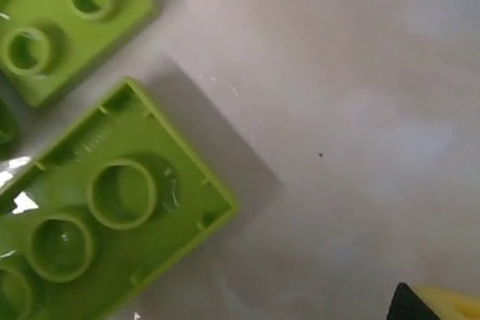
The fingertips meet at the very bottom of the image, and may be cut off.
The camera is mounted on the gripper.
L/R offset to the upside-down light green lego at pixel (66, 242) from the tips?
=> left: 2cm
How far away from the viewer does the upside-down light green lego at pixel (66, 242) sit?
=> 10cm
